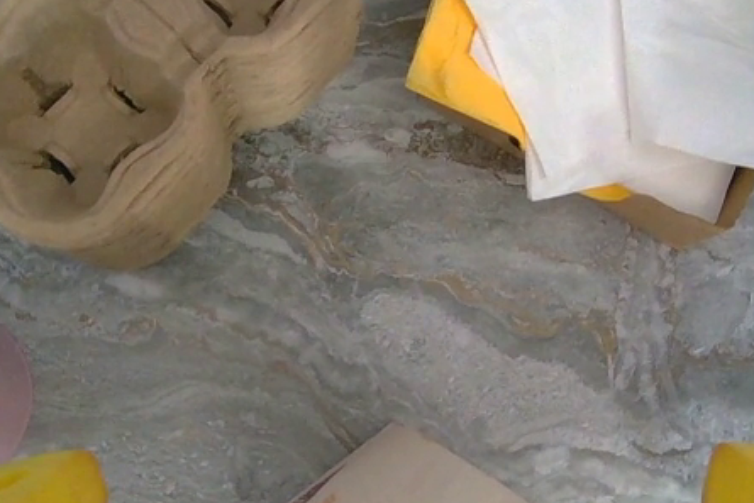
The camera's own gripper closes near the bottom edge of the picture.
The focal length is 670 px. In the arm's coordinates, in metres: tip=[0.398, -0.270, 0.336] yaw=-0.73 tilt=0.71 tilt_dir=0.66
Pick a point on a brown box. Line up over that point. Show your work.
Brown box: pixel (688, 222)
Spot straight below the gripper: (316, 425)
Offset right in the picture ~ 0.220 m
Offset up in the picture ~ 0.120 m
Picture right, in the arm's axes = (cos(yaw), sin(yaw)) = (cos(-0.73), sin(-0.73)) = (0.745, -0.667)
Picture up, in the arm's axes = (-sin(yaw), cos(yaw)) = (0.667, 0.745)
Move = offset right * picture right + offset up * picture up = 0.220 * (0.745, -0.667) + 0.120 * (0.667, 0.745) = (0.244, -0.057) m
Target = tip + move = (0.398, -0.270) + (0.244, -0.057) = (0.642, -0.327) m
Distance to move = sqrt(0.244**2 + (-0.057)**2) = 0.251 m
Lined up to begin with (within 0.02 m)? 0.251 >= 0.02, so no
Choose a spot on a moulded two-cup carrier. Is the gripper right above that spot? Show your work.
Moulded two-cup carrier: pixel (138, 56)
Spot straight below the gripper: (316, 425)
Offset right in the picture ~ -0.087 m
Offset up in the picture ~ 0.157 m
Picture right, in the arm's axes = (cos(yaw), sin(yaw)) = (cos(-0.73), sin(-0.73)) = (0.745, -0.667)
Picture up, in the arm's axes = (-sin(yaw), cos(yaw)) = (0.667, 0.745)
Move = offset right * picture right + offset up * picture up = -0.087 * (0.745, -0.667) + 0.157 * (0.667, 0.745) = (0.040, 0.175) m
Target = tip + move = (0.398, -0.270) + (0.040, 0.175) = (0.438, -0.095) m
Distance to move = sqrt(0.040**2 + 0.175**2) = 0.180 m
Lined up (within 0.02 m)? 0.180 >= 0.02, so no
